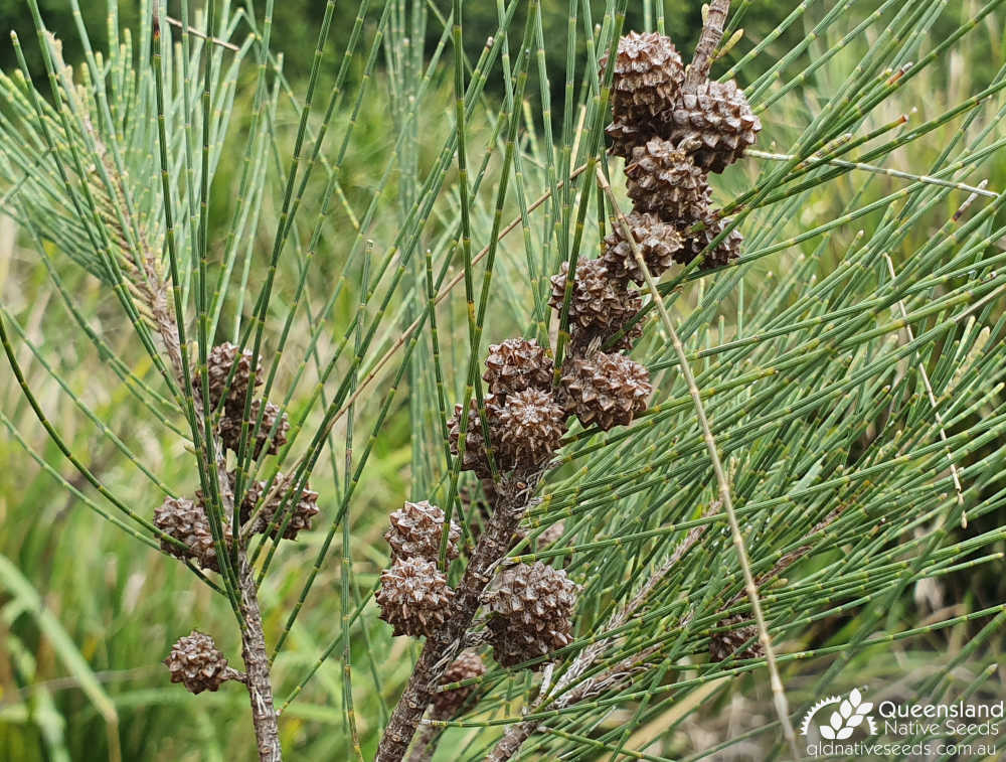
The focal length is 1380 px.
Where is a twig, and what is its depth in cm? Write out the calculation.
Location: (932, 399)
Edge pixels: (885, 252), (966, 527)
Size in pixels = √((966 − 885)² + (527 − 252)²) = 287 px
Real size ≈ 4.8 cm
Distance = focal length × real size / size in pixels = 1380 × 4.8 / 287 = 23.1 cm
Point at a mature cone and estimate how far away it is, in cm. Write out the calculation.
Location: (642, 87)
Edge pixels: (624, 155), (655, 32)
Size in pixels = √((655 − 624)² + (155 − 32)²) = 127 px
Real size ≈ 1.9 cm
Distance = focal length × real size / size in pixels = 1380 × 1.9 / 127 = 20.6 cm
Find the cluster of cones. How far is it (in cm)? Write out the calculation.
Location: (673, 155)
Edge pixels: (665, 36), (681, 264)
Size in pixels = √((681 − 665)² + (264 − 36)²) = 229 px
Real size ≈ 3.4 cm
Distance = focal length × real size / size in pixels = 1380 × 3.4 / 229 = 20.5 cm
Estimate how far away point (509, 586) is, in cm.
22.1
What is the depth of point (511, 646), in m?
0.225
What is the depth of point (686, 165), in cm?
20.3
